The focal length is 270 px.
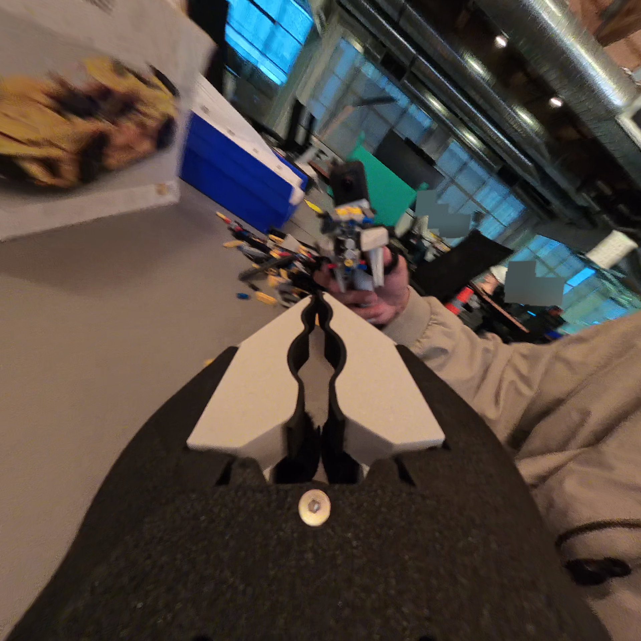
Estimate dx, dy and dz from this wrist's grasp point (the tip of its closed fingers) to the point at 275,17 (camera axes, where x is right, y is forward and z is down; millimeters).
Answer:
(-813, 4679, -5435)

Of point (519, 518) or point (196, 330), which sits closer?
point (519, 518)

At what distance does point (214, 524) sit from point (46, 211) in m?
0.294

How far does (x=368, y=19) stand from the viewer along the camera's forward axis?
173.14 inches

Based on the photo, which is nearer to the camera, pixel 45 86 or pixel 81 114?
pixel 45 86

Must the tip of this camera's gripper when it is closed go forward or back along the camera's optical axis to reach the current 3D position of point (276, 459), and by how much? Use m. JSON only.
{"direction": "back", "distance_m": 0.081}

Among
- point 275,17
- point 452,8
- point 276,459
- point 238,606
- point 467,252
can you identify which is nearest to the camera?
point 238,606

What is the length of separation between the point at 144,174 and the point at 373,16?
20.385 feet

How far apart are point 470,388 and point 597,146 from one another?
5450mm

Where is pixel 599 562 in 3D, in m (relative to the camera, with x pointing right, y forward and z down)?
(0.251, 0.242, 0.217)

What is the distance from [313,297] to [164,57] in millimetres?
305

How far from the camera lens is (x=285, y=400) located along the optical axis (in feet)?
0.247

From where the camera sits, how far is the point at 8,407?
138 mm

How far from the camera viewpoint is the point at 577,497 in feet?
0.958

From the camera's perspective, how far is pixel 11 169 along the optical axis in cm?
18.1

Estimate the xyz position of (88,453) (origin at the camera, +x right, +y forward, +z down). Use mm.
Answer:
(-123, 143, 71)

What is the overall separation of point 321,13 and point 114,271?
725.1 centimetres

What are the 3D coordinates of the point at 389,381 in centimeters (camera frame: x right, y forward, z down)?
(2.1, 8.2, 1.8)

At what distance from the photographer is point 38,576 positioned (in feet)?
0.354

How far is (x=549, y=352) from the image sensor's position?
0.403 meters

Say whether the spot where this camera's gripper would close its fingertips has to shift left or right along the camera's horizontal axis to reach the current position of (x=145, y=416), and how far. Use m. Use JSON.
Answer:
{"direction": "left", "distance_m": 0.112}

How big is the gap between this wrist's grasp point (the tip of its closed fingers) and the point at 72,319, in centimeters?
17.7

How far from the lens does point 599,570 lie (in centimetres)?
23.9

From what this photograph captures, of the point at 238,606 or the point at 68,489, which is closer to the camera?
the point at 238,606

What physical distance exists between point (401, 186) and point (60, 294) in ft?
4.599

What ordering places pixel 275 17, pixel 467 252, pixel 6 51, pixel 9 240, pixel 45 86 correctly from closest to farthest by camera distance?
pixel 6 51 → pixel 45 86 → pixel 9 240 → pixel 467 252 → pixel 275 17

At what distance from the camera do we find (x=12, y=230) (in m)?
0.202
